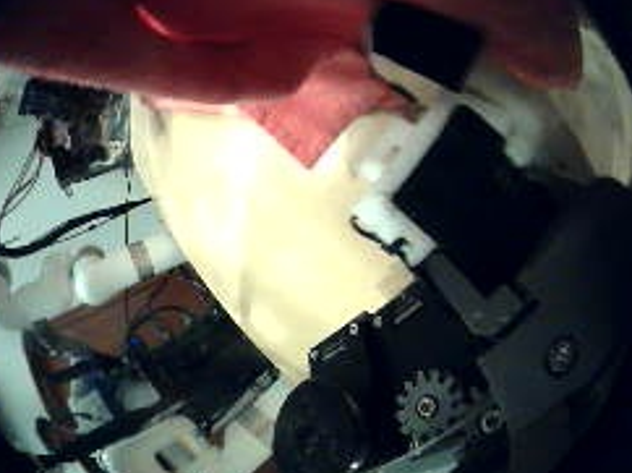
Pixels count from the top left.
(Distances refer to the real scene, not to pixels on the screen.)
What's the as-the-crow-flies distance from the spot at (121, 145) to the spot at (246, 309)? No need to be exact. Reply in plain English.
Roughly 157cm.

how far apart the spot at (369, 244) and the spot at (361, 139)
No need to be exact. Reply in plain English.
Estimated: 7cm.

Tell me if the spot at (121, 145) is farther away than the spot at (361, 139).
Yes

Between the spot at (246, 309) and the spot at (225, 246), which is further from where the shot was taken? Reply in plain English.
I think the spot at (246, 309).

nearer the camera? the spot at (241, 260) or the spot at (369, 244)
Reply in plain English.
The spot at (369, 244), it seems.

